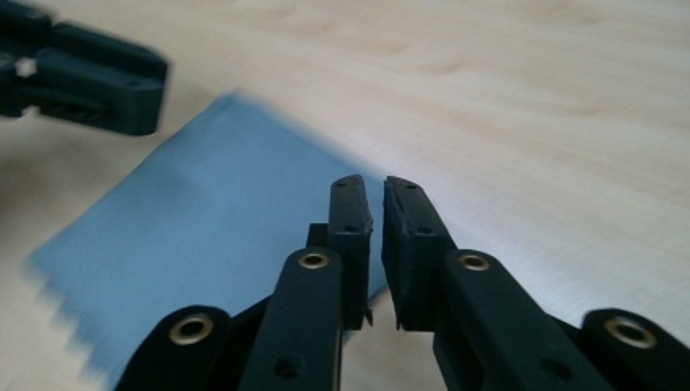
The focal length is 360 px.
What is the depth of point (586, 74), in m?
0.16
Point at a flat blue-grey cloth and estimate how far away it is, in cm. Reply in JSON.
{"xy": [212, 228], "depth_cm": 14.7}
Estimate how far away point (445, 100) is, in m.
0.17
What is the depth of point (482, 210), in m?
0.14
